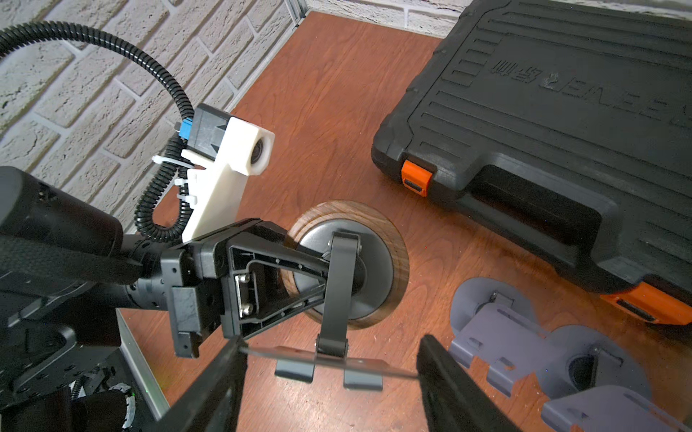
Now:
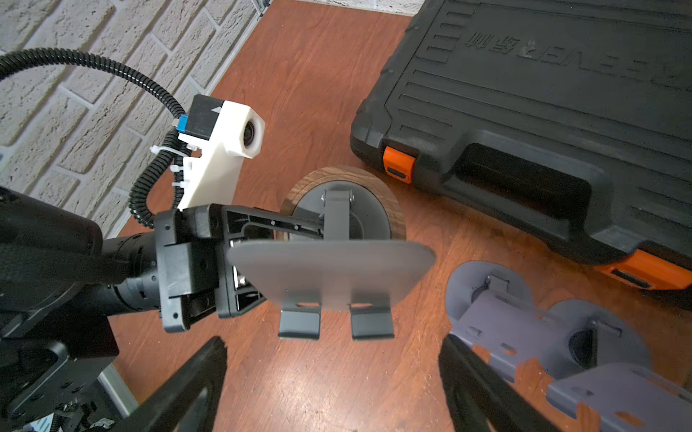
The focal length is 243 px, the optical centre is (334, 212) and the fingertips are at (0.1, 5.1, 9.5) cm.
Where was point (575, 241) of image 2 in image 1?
[581, 268]
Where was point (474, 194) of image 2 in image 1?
[486, 213]
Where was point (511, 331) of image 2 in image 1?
[512, 347]
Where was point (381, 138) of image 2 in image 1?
[402, 152]
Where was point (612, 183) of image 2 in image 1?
[622, 216]
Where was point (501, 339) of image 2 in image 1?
[501, 353]
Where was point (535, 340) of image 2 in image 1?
[534, 358]
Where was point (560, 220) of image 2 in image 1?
[569, 246]
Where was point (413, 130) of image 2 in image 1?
[432, 147]
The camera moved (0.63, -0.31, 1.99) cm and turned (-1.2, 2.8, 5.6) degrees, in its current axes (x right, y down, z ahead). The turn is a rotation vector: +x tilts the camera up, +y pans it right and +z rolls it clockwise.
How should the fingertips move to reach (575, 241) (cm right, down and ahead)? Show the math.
In image 1: (581, 268)
Lens distortion: small
Corrected for the turn = (581, 268) rotated by (1.2, -2.8, -5.6) degrees = (561, 238)
Parallax in x = 561 - 575 = -14 px
Pixels from centre = 561 - 334 = 227 px
Depth = (focal length * move right - pixels from centre * move ahead) / parallax = (243 * 0.63 - 227 * 1.99) / (-14) = (153.09 - 451.73) / (-14) = -298.64 / (-14) = 21.3 cm
Right of the camera = (x - centre x) * depth / focal length = (575 - 334) * 21.3 / 243 = 21.1 cm
Down from the camera = (y - centre y) * depth / focal length = (241 - 212) * 21.3 / 243 = 2.5 cm
Offset = (right, down, depth) - fingertips = (21.1, 2.5, 21.3) - (0.1, 5.1, 9.5) = (21.0, -2.6, 11.8) cm
Between the fingers? no
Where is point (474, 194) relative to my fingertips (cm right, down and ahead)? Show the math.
In image 1: (486, 213)
Lens distortion: small
Corrected for the turn = (486, 213) rotated by (1.2, -2.8, -5.6) degrees = (469, 194)
Parallax in x = 469 - 474 = -5 px, too small to triangulate
Depth ≈ 25.3 cm
Right of the camera ≈ 14.7 cm
Down from the camera ≈ -1.7 cm
Offset = (right, down, depth) - fingertips = (14.7, -1.7, 25.3) - (0.1, 5.1, 9.5) = (14.6, -6.8, 15.8) cm
Between the fingers? no
